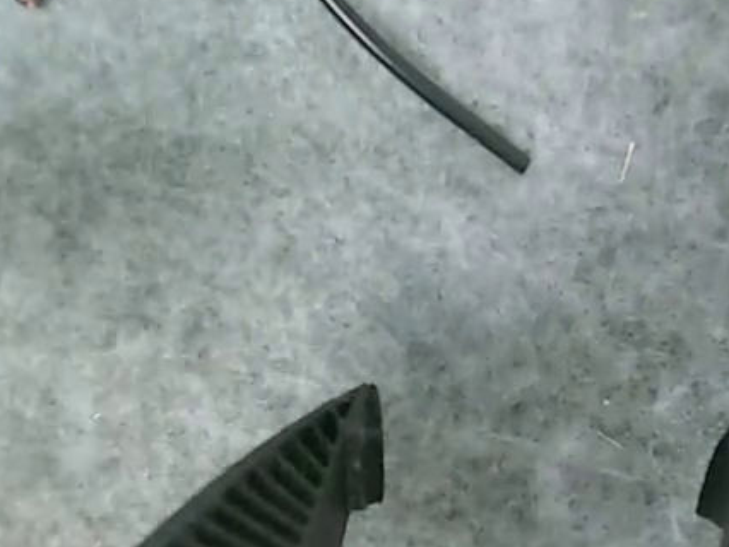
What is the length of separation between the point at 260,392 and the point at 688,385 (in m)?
0.077

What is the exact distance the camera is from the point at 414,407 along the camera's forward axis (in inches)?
5.36

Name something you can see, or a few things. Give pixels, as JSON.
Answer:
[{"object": "black cord", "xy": [503, 151]}]

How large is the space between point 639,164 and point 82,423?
10.8cm

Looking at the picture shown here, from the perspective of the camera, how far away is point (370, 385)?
0.130m

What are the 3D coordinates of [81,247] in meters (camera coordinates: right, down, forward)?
(-0.048, -0.004, 0.138)

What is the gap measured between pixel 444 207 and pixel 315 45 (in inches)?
1.44

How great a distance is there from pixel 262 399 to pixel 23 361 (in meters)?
0.040

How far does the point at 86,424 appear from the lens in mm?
136

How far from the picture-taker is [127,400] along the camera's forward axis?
5.38 inches

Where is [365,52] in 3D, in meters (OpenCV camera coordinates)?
(0.000, -0.040, 0.140)

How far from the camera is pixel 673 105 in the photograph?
13.9 cm

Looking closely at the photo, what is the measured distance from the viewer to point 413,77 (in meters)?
0.136

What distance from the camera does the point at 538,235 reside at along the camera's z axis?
0.138 meters

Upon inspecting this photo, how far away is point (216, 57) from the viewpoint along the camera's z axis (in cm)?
13.9
